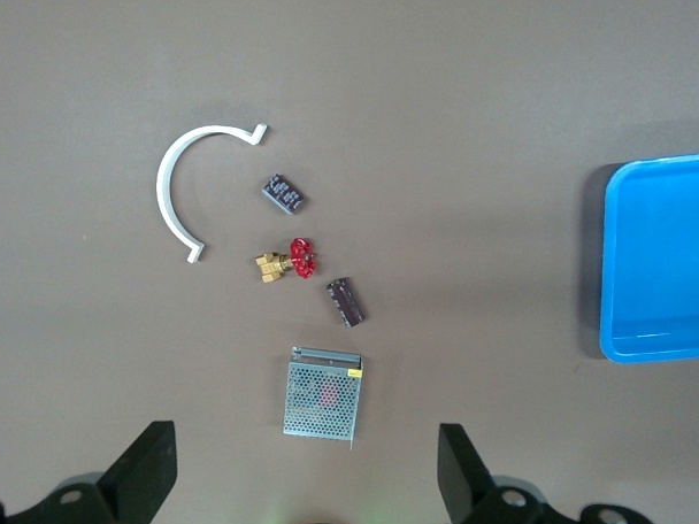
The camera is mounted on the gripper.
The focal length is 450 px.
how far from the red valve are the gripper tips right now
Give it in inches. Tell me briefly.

16.1 in.

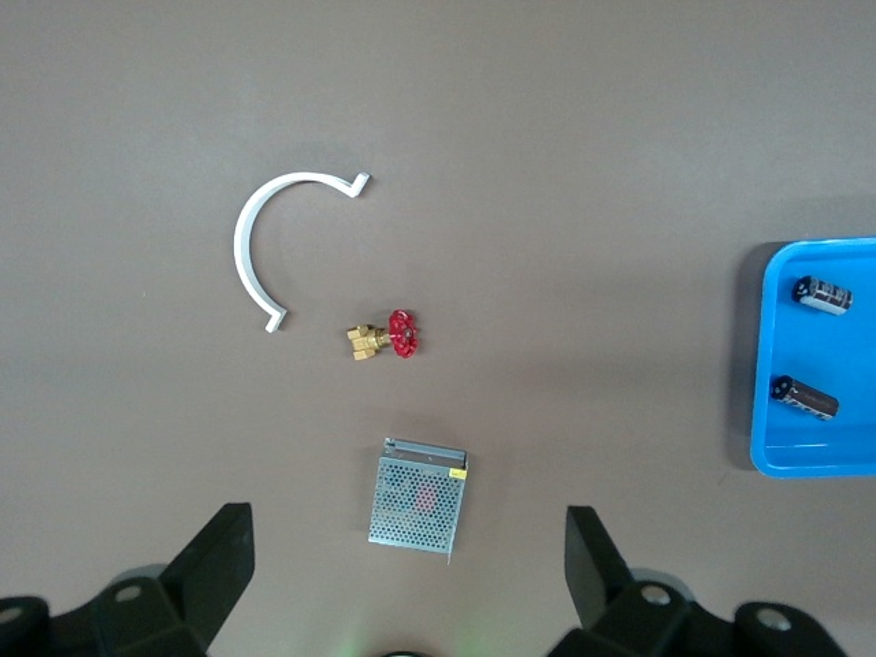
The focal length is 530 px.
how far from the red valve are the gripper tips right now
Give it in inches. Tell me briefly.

15.9 in.

